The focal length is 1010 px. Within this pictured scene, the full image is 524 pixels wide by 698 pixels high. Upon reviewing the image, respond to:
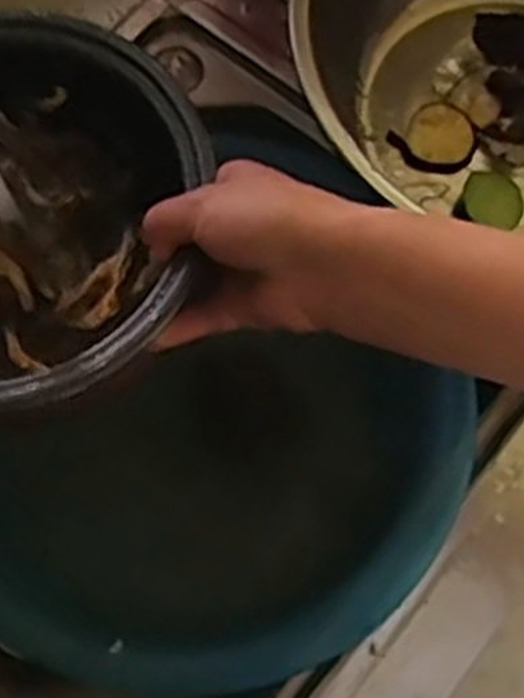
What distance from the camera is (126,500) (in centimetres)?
63.2

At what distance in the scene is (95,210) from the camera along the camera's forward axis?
0.508m

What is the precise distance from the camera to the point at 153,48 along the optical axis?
2.058 ft

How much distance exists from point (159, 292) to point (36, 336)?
89 millimetres

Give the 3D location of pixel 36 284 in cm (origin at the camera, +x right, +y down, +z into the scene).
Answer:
(-11.6, -3.3, 50.9)

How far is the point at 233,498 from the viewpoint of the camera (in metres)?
0.650

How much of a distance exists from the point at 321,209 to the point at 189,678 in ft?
0.783

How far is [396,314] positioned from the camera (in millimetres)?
397

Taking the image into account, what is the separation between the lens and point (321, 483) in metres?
0.659

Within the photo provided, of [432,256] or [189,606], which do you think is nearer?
[432,256]

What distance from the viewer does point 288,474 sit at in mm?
657

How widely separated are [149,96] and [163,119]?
0.047 feet

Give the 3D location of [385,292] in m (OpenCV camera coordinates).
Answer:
(0.047, -0.022, 0.393)

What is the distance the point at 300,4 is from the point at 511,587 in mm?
316

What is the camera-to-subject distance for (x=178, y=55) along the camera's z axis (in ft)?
2.056

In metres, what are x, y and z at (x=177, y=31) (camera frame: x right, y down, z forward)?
(-0.053, -0.200, 0.625)

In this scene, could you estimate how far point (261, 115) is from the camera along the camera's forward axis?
61.8cm

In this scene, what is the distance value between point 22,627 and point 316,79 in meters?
0.309

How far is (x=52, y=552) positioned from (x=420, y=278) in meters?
0.325
